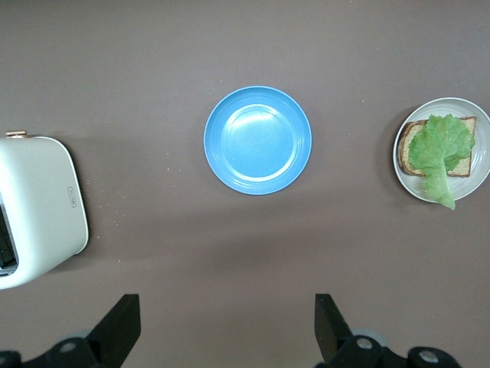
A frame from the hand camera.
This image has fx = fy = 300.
Grasp planning: width of the blue plate?

I'd put it at 19.9 centimeters.

Between the toaster and the blue plate, which is at greater depth?

Farther: the blue plate

Depth reading at the green lettuce leaf?

Maybe 52.4 centimeters.

